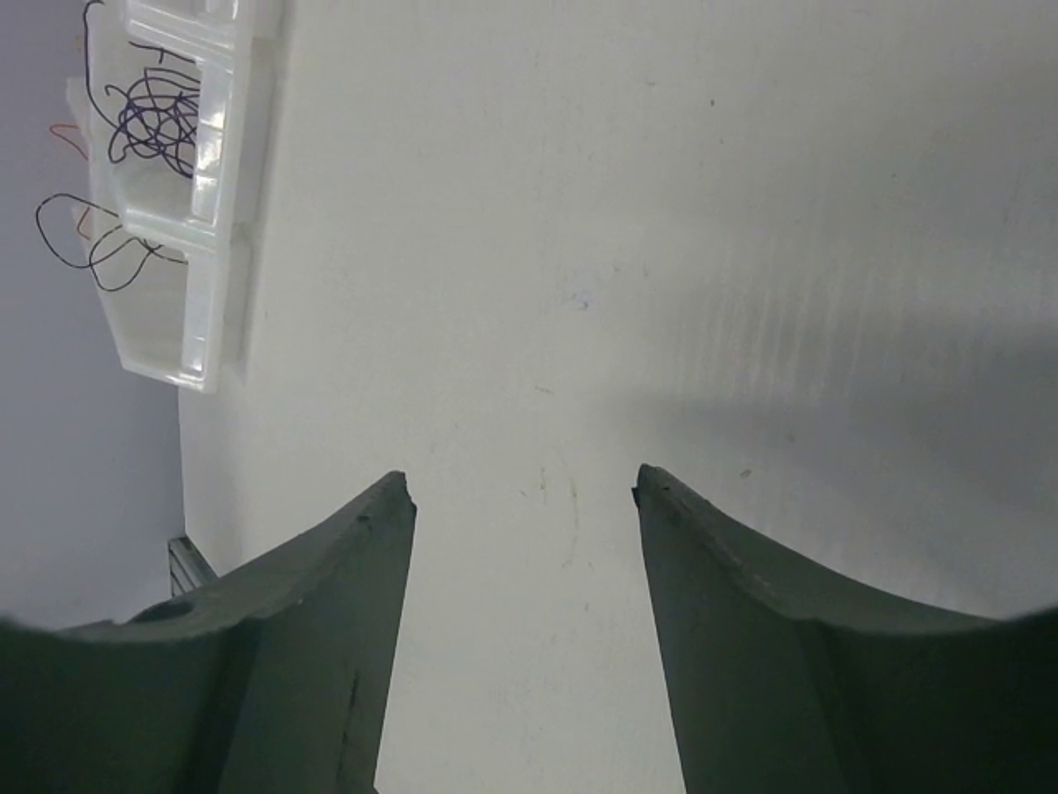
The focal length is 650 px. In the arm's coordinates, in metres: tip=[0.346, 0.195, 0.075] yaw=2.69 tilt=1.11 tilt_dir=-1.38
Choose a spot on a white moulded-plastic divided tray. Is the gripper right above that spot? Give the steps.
White moulded-plastic divided tray: pixel (185, 210)
Going straight down, the gripper lands at: (690, 454)
Error right in the picture ≈ -0.360 m
Error up in the picture ≈ 0.124 m
Picture right, in the arm's axes = (cos(yaw), sin(yaw)) = (cos(2.69), sin(2.69)) = (-0.900, 0.436)
Picture up, in the arm's axes = (-sin(yaw), cos(yaw)) = (-0.436, -0.900)
Move = error right * picture right + error up * picture up = -0.360 * (-0.900, 0.436) + 0.124 * (-0.436, -0.900) = (0.270, -0.269) m
New position = tip + move = (0.346, 0.195) + (0.270, -0.269) = (0.616, -0.074) m
Length of the move = sqrt(0.270^2 + (-0.269)^2) = 0.381 m
Lined up (within 0.02 m)? 0.381 >= 0.02, so no
